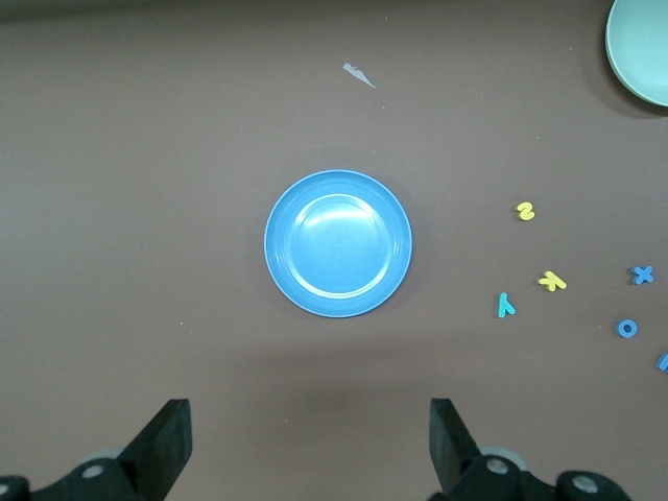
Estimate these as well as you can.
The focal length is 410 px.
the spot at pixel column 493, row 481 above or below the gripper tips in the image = below
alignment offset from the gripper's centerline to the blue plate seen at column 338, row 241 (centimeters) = 1.1 to the right / 4.6 up
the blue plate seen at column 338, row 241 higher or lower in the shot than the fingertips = higher
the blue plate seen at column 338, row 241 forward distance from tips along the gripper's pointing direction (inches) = 15.7
